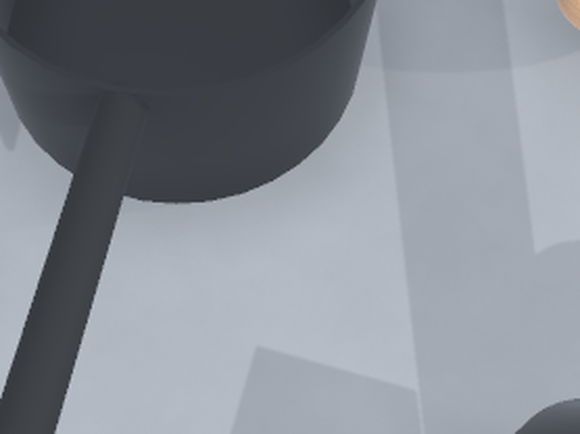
What's farther from the viewpoint: the surface at (255, 61) or the surface at (63, 105)? Answer in JSON.
=> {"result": "surface at (255, 61)"}
Using depth, how far is the surface at (339, 109) from the surface at (71, 268)? (in inches) Answer in JSON.
=> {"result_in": 8.0}
What's the camera depth reading for the surface at (71, 268)? (in inches) Answer in JSON.
=> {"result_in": 15.9}
